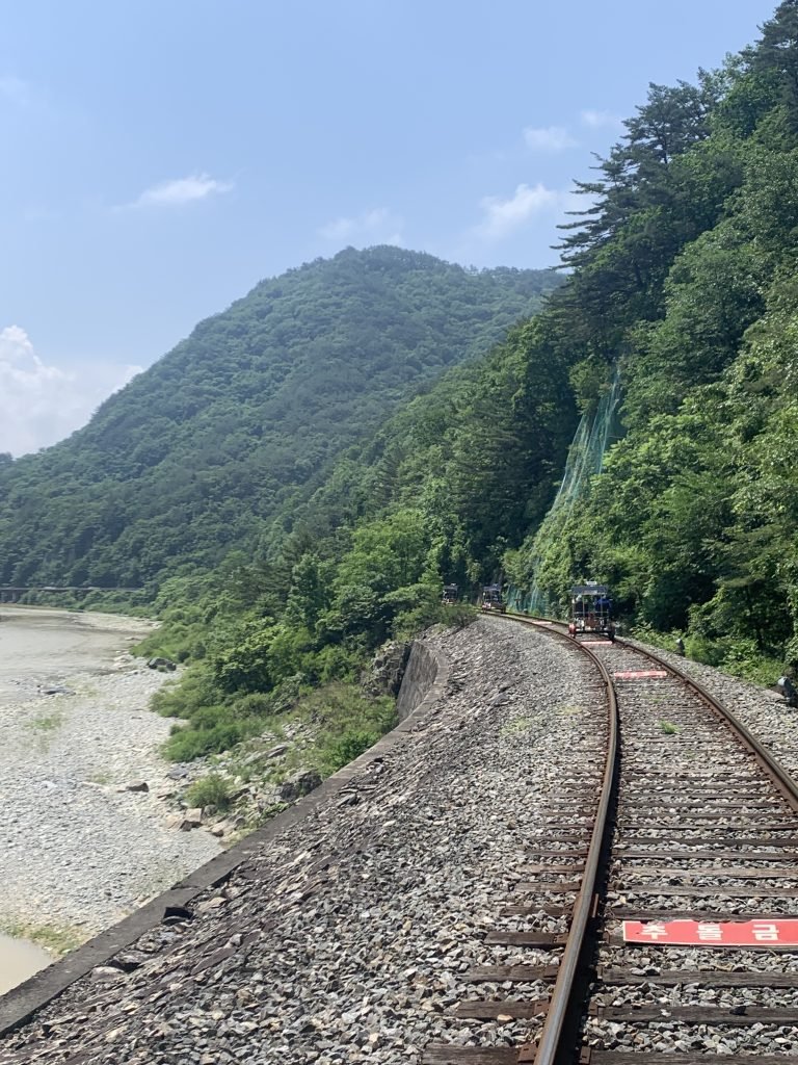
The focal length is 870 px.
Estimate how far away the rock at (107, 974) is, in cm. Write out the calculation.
Endpoints: (90, 975), (125, 975)
Physical size ≈ 30.0 cm
Size in pixels = 125 - 90 = 35 px
Distance = focal length * physical size / size in pixels = 870 * 30.0 / 35 = 745.7 cm
